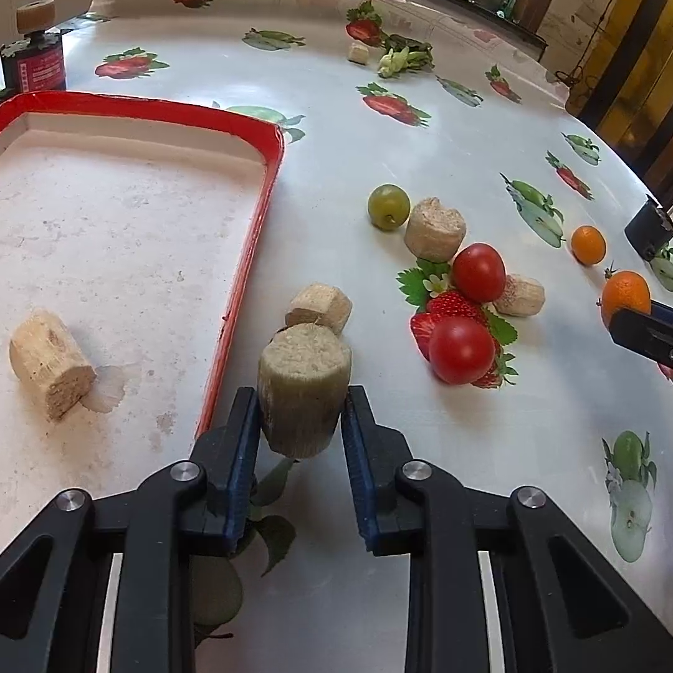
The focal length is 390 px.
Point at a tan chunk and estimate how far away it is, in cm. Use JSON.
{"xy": [49, 361], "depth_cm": 10.8}
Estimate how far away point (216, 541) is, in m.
0.06
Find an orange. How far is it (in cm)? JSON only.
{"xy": [586, 240], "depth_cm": 25.9}
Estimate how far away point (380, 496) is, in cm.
7.1
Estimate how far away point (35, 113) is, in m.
0.21
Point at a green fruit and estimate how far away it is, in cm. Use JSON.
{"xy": [388, 206], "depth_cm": 21.1}
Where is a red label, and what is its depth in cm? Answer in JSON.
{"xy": [42, 71], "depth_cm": 22.1}
